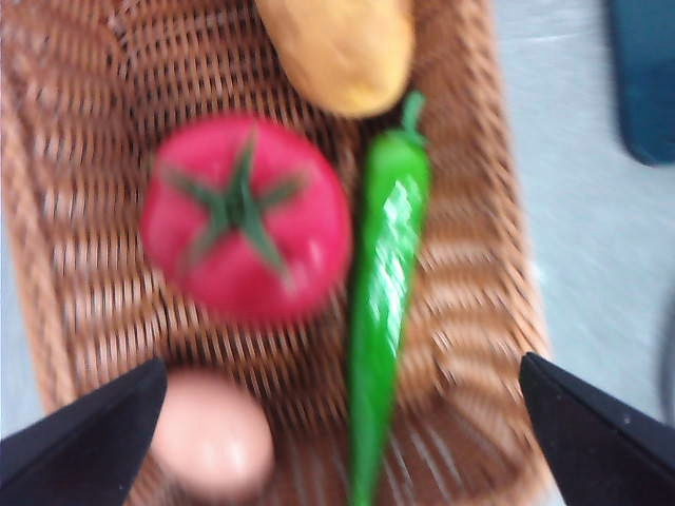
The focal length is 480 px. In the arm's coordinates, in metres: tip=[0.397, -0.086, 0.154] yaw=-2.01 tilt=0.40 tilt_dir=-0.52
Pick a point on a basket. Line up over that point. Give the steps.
Basket: at (463, 263)
Spot straight below the gripper: (339, 321)
Offset right in the image ≈ 0.054 m
Offset up in the image ≈ 0.029 m
Image right, in the arm's axes = (cos(yaw), sin(yaw)) = (cos(-2.01), sin(-2.01)) = (-0.425, -0.905)
Image up, in the arm's axes = (-sin(yaw), cos(yaw)) = (0.905, -0.425)
Move = offset right · image right + offset up · image up = 0.054 · (-0.425, -0.905) + 0.029 · (0.905, -0.425) = (0.003, -0.061) m
Goal = tip + move = (0.397, -0.086) + (0.003, -0.061) = (0.400, -0.147) m
Length of the move = √(0.003² + (-0.061)²) = 0.061 m
Already lined up (within 0.02 m)? 0.061 ≥ 0.02, so no
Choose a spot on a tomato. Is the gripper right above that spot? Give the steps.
Tomato: at (245, 219)
Spot straight below the gripper: (339, 321)
Offset right in the image ≈ -0.035 m
Offset up in the image ≈ 0.043 m
Image right, in the arm's axes = (cos(yaw), sin(yaw)) = (cos(-2.01), sin(-2.01)) = (-0.425, -0.905)
Image up, in the arm's axes = (-sin(yaw), cos(yaw)) = (0.905, -0.425)
Move = offset right · image right + offset up · image up = -0.035 · (-0.425, -0.905) + 0.043 · (0.905, -0.425) = (0.054, 0.013) m
Goal = tip + move = (0.397, -0.086) + (0.054, 0.013) = (0.451, -0.073) m
Length of the move = √(0.054² + 0.013²) = 0.056 m
Lined up (within 0.02 m)? 0.056 ≥ 0.02, so no
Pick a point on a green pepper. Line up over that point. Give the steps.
Green pepper: at (384, 274)
Spot straight below the gripper: (339, 321)
Offset right in the image ≈ 0.019 m
Offset up in the image ≈ 0.023 m
Image right, in the arm's axes = (cos(yaw), sin(yaw)) = (cos(-2.01), sin(-2.01)) = (-0.425, -0.905)
Image up, in the arm's axes = (-sin(yaw), cos(yaw)) = (0.905, -0.425)
Move = offset right · image right + offset up · image up = 0.019 · (-0.425, -0.905) + 0.023 · (0.905, -0.425) = (0.013, -0.027) m
Goal = tip + move = (0.397, -0.086) + (0.013, -0.027) = (0.410, -0.113) m
Length of the move = √(0.013² + (-0.027)²) = 0.030 m
Already lined up (within 0.02 m)? 0.030 ≥ 0.02, so no
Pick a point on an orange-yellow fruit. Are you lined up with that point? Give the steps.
Orange-yellow fruit: at (340, 51)
Spot straight below the gripper: (339, 321)
Offset right in the image ≈ -0.001 m
Offset up in the image ≈ 0.112 m
Image right, in the arm's axes = (cos(yaw), sin(yaw)) = (cos(-2.01), sin(-2.01)) = (-0.425, -0.905)
Image up, in the arm's axes = (-sin(yaw), cos(yaw)) = (0.905, -0.425)
Move = offset right · image right + offset up · image up = -0.001 · (-0.425, -0.905) + 0.112 · (0.905, -0.425) = (0.102, -0.047) m
Goal = tip + move = (0.397, -0.086) + (0.102, -0.047) = (0.499, -0.133) m
Length of the move = √(0.102² + (-0.047)²) = 0.112 m
Lined up (within 0.02 m)? 0.112 ≥ 0.02, so no
